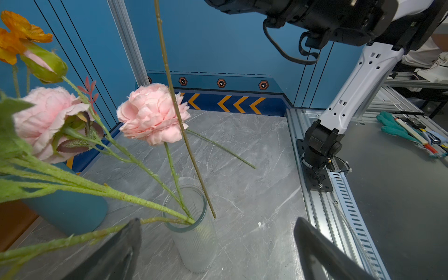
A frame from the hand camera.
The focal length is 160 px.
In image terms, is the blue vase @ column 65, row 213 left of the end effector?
Yes.
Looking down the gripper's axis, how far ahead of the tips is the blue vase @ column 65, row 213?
~175 millimetres.
